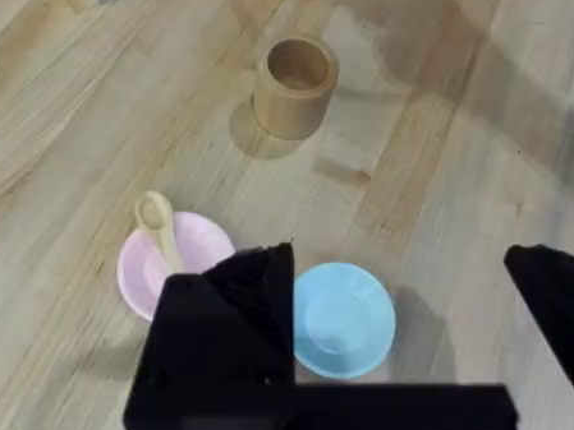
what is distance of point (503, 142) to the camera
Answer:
39.8 cm
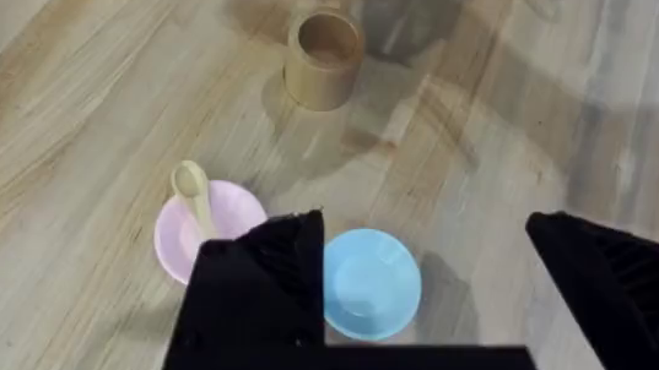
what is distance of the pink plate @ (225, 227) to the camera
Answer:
32.5 cm
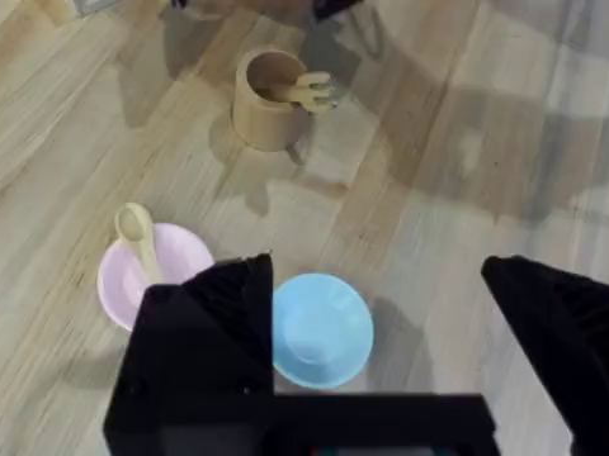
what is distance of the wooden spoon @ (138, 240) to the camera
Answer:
31.2 cm
